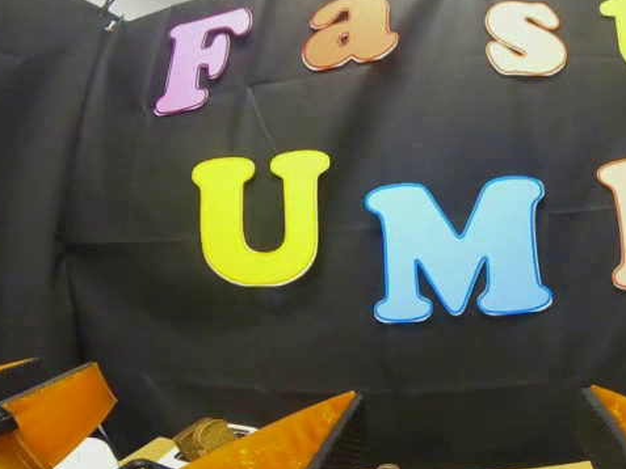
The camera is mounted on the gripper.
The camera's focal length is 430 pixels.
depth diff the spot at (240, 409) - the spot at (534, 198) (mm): 166
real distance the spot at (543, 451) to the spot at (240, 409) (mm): 657
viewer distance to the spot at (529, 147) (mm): 733
